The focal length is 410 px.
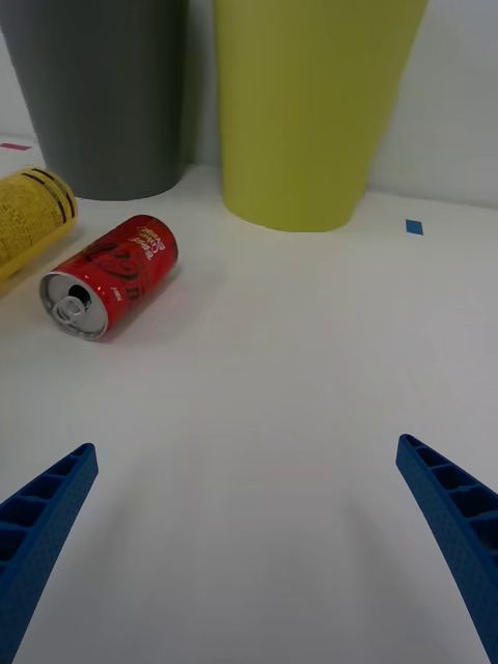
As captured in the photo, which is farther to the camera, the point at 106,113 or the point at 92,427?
the point at 106,113

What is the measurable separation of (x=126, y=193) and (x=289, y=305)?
26.0cm

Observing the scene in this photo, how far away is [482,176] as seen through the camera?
1.716ft

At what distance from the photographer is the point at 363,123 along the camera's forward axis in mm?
370

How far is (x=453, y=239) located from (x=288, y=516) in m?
0.39

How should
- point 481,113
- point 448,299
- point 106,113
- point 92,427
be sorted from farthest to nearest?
point 481,113
point 106,113
point 448,299
point 92,427

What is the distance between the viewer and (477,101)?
47.1 centimetres

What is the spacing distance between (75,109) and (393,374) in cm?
38.7

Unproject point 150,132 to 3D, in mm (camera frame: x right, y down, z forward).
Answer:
(-105, -219, 441)

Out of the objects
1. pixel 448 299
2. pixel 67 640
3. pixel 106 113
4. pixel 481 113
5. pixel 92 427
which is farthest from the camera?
pixel 481 113

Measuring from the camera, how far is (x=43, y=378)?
0.832 ft

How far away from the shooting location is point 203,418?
239 millimetres

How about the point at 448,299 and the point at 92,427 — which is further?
the point at 448,299

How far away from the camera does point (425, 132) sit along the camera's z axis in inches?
19.74

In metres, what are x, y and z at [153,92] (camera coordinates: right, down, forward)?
(-0.098, -0.248, 0.416)

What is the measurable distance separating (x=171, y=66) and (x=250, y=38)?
130 mm

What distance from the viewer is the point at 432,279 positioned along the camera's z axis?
1.258 ft

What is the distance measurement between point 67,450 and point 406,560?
177 mm

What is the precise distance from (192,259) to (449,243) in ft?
0.94

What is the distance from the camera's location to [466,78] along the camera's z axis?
1.504 ft

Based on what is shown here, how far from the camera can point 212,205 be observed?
476 millimetres

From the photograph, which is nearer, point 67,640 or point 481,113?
point 67,640

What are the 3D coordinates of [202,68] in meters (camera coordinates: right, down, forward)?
(-0.055, -0.325, 0.496)
